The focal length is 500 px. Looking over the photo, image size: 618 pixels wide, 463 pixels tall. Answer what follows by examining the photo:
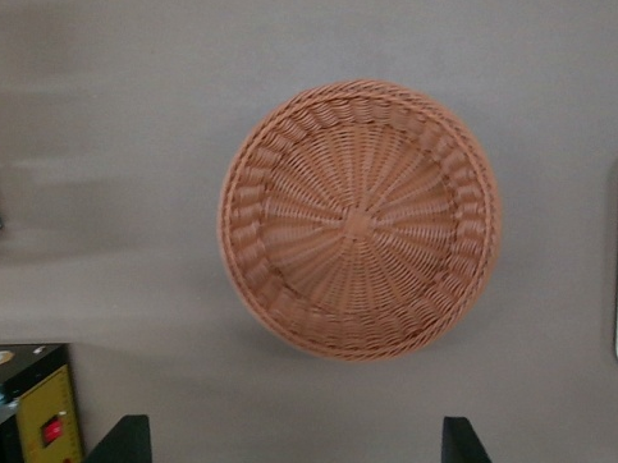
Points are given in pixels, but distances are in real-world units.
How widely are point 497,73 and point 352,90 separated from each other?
16.8 cm

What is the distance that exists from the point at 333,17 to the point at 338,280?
0.936 ft

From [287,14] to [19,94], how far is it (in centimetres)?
31.2

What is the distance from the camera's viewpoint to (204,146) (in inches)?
22.52

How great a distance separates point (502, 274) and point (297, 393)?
0.285 meters

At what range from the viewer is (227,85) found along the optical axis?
0.560m

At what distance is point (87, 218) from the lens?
59.6cm

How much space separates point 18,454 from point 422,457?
0.456 metres

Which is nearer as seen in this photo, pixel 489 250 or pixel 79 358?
pixel 489 250

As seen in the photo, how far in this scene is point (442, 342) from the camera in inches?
22.76

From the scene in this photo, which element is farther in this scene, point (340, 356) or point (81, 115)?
point (81, 115)

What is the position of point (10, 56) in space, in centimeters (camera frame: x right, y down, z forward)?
(-32.8, -19.1, 57.9)

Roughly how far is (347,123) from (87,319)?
0.390m

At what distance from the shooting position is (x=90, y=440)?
63.7cm

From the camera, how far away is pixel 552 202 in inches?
21.45

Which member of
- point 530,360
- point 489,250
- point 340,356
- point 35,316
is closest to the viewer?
point 489,250

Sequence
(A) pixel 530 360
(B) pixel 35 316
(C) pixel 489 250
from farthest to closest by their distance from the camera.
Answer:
(B) pixel 35 316 > (A) pixel 530 360 > (C) pixel 489 250

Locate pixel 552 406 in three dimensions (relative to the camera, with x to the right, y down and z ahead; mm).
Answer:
(298, 214, 577)

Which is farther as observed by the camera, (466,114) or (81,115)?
(81,115)

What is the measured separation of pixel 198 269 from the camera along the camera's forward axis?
1.944ft

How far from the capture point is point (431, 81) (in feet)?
1.771

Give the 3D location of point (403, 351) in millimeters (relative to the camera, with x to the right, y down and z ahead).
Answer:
(103, 130, 526)

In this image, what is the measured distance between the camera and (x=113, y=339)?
615mm
